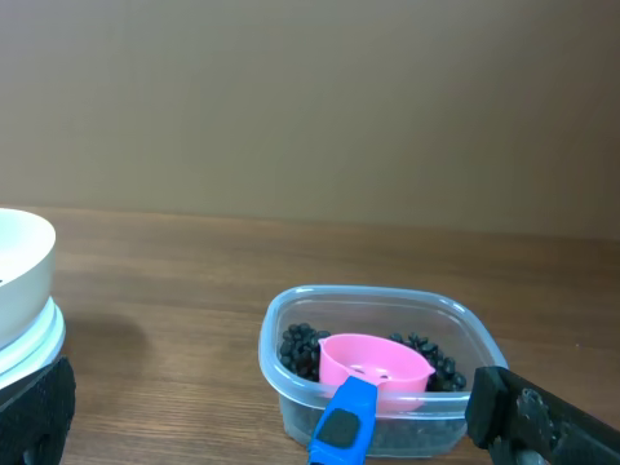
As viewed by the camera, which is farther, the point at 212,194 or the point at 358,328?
the point at 212,194

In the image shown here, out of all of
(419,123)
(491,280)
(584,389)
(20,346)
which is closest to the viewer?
(20,346)

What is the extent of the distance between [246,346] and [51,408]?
0.305 meters

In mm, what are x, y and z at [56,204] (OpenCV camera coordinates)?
(-393, -43, 617)

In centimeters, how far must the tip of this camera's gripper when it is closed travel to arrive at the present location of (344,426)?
13.9

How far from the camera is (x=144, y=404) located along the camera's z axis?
308 mm

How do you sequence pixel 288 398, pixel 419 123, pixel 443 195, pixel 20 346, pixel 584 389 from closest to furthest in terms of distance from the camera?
pixel 288 398 < pixel 20 346 < pixel 584 389 < pixel 419 123 < pixel 443 195

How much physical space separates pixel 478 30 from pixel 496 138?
14.6 centimetres

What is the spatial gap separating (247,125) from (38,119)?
298mm

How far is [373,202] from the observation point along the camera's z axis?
63.4cm

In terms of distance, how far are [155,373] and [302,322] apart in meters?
0.129

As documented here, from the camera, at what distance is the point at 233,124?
1.892ft

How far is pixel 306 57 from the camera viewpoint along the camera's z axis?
54.3cm

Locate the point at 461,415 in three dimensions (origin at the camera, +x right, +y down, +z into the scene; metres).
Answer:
(0.086, 0.105, 0.246)

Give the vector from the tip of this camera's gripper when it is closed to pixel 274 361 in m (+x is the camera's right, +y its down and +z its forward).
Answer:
(-0.015, 0.046, 0.169)

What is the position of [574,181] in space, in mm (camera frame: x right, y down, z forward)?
(380, -74, 631)

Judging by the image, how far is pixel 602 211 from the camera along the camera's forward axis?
0.653 m

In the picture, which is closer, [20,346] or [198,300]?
[20,346]

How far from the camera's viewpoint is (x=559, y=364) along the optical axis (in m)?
0.399

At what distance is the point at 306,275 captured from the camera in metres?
0.499

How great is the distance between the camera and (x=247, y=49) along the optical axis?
0.536 meters

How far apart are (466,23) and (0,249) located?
578 millimetres

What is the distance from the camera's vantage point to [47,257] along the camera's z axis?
0.967 feet

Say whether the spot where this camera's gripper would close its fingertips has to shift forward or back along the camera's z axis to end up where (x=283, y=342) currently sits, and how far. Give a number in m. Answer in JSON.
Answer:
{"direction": "forward", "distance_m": 0.224}

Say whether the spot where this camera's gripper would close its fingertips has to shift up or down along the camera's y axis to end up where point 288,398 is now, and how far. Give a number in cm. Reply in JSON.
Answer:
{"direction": "down", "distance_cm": 7.1}

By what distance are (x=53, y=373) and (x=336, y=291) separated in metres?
0.269

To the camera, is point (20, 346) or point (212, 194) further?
point (212, 194)
